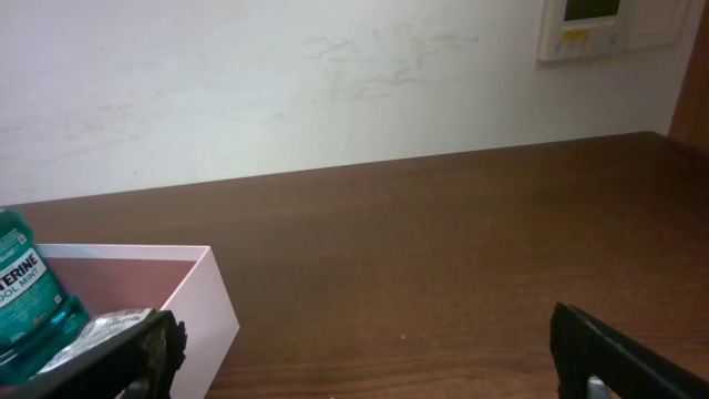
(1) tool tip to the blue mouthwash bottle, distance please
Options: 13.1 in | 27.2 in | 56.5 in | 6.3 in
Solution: 13.1 in
